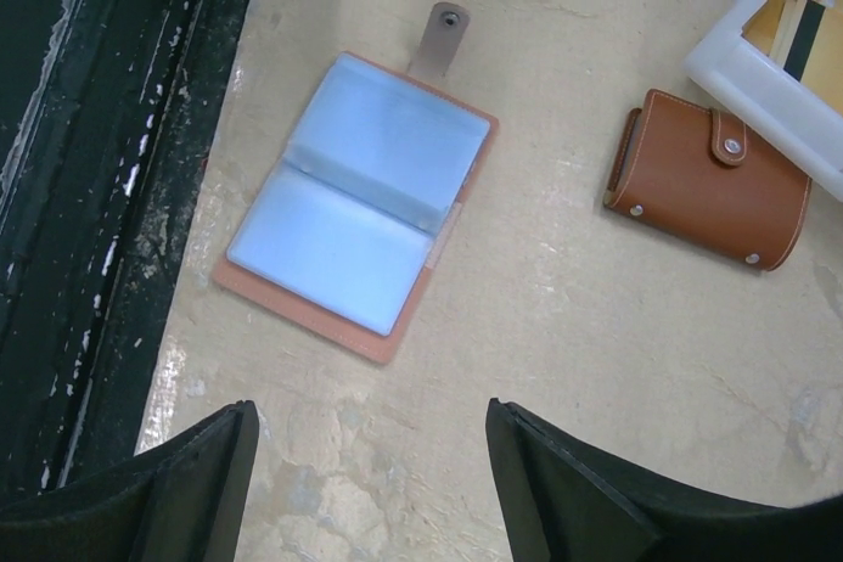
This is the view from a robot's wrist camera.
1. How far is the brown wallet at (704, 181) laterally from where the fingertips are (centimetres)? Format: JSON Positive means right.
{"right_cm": 18.9}
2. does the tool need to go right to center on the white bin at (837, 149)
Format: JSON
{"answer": true}
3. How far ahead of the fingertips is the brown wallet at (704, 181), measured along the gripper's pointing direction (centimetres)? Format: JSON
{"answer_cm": 17.7}
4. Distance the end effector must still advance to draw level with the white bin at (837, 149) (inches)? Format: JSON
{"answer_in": 7.0}
